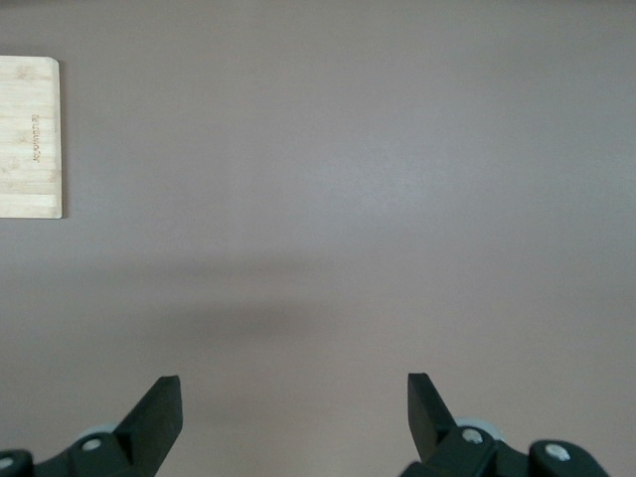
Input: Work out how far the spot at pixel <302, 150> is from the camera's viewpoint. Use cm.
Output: The camera is 58.8 cm from the spot at pixel <302, 150>.
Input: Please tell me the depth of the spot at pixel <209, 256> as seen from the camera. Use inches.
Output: Approximately 23.5 in.
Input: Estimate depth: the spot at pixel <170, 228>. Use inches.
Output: It's 23.4 in away.
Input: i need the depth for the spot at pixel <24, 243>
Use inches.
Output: About 23.4 in from the camera.
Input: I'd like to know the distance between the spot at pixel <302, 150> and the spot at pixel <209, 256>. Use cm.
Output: Just about 21.9 cm.
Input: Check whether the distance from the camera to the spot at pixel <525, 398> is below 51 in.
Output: yes
